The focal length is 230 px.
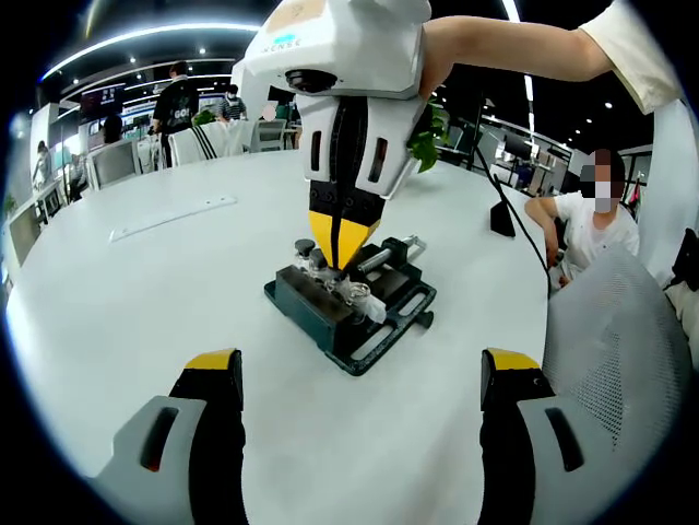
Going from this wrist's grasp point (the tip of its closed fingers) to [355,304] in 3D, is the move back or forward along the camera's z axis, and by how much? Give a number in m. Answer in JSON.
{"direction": "forward", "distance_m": 0.071}

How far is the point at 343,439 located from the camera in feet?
0.402

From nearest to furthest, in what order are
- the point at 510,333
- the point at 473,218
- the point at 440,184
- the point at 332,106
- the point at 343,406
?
the point at 332,106, the point at 343,406, the point at 510,333, the point at 473,218, the point at 440,184

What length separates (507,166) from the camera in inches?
158.25

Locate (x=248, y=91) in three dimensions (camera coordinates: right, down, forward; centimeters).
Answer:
(-223.1, -326.5, 343.7)

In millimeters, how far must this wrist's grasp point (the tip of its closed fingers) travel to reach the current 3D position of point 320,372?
76

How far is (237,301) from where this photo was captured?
0.220 metres

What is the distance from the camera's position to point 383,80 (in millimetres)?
76

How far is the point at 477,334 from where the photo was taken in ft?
0.740

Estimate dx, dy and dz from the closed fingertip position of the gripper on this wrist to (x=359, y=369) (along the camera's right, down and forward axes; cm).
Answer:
(-0.2, 3.7, 5.7)

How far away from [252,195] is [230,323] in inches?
15.01

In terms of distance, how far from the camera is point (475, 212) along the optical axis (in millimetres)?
639

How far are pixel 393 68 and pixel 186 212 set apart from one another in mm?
478

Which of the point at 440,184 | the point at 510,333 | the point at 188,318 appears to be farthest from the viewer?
the point at 440,184

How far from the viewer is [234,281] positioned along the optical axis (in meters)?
0.243

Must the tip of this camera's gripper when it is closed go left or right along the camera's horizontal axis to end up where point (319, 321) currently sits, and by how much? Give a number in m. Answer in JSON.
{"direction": "left", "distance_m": 0.035}

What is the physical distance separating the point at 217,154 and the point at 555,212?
154.0 cm

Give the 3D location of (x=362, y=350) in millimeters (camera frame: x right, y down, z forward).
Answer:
(3, 87, 193)

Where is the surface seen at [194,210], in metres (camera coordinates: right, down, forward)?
(-0.340, -0.087, 0.386)

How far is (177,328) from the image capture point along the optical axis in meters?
0.167

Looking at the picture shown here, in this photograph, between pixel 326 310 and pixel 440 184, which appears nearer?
pixel 326 310

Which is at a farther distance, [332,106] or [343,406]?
[343,406]

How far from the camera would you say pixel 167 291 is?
0.661 feet

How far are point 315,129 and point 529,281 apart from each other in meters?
0.421

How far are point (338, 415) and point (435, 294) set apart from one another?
0.184m

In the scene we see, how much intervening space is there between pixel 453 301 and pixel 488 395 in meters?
0.215

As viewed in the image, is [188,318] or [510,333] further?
[510,333]
